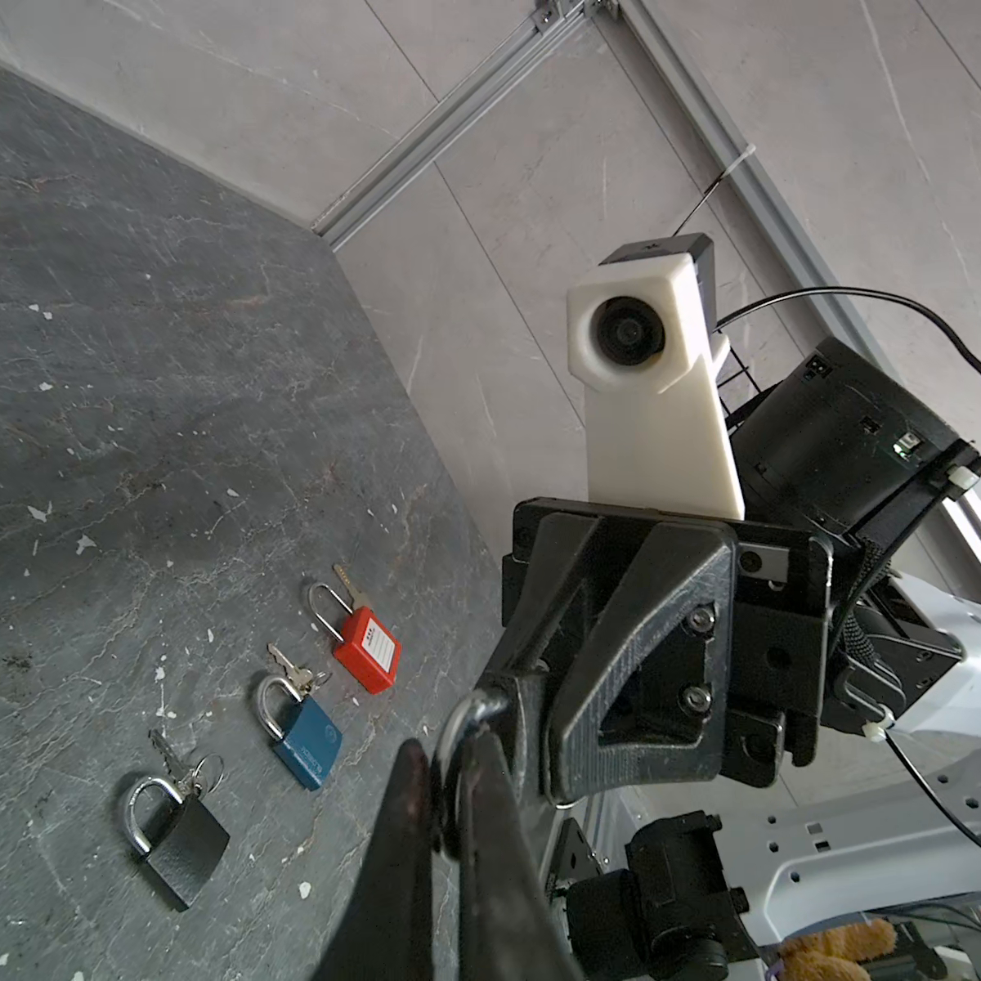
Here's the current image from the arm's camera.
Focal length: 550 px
<question>From this camera angle, which side of the red lock should you search to find the black padlock near (187, 853): left or right?
a: right
b: left</question>
<answer>b</answer>
<question>Would a block dropped immediately to the image-left of the black padlock near (187, 853) crowd the space between the black padlock near (187, 853) and the red lock?
a: no
b: yes</question>
<answer>a</answer>
<question>If the camera turned toward the blue padlock near (307, 747) and badly overshot, from which edge of the view would the blue padlock near (307, 747) leave, right or left?
a: left
b: right</question>
<answer>b</answer>
<question>Under the convention that brightness falls off with distance from the lens in a depth image, which object shows up more brightly, the black padlock near (187, 853) or the red lock?
a: the black padlock
b: the red lock</question>
<answer>a</answer>
<question>If a depth cutoff kept only the closer of the red lock and the black padlock near (187, 853), would the red lock be cut out?
a: no
b: yes</question>
<answer>b</answer>
